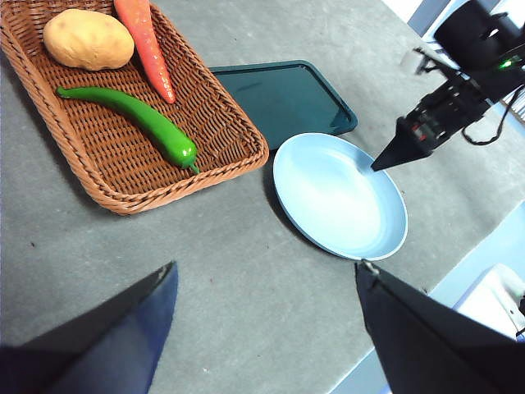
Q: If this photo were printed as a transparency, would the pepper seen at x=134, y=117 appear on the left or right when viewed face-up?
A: left
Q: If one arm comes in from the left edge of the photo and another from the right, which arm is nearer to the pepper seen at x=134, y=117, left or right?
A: left
